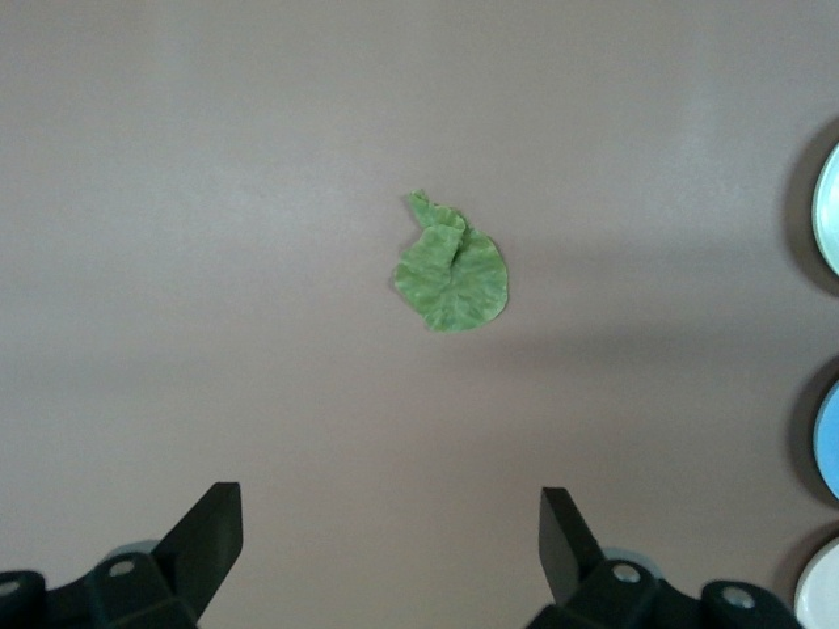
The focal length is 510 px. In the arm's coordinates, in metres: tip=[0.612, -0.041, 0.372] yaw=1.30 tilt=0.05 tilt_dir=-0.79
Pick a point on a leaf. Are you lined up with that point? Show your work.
Leaf: at (450, 275)
Going straight down, the gripper lands at: (423, 332)
Gap right in the picture ~ 0.029 m
Gap up in the picture ~ 0.059 m
Picture right, in the arm's axes = (cos(yaw), sin(yaw)) = (cos(1.30), sin(1.30)) = (0.267, 0.964)
Picture up, in the arm's axes = (-sin(yaw), cos(yaw)) = (-0.964, 0.267)
Move = gap right * picture right + gap up * picture up = 0.029 * (0.267, 0.964) + 0.059 * (-0.964, 0.267) = (-0.049, 0.044) m
Goal = tip + move = (0.612, -0.041) + (-0.049, 0.044) = (0.563, 0.003) m
Distance to move = sqrt((-0.049)**2 + 0.044**2) = 0.066 m
Lined up (within 0.02 m)? 0.066 >= 0.02, so no
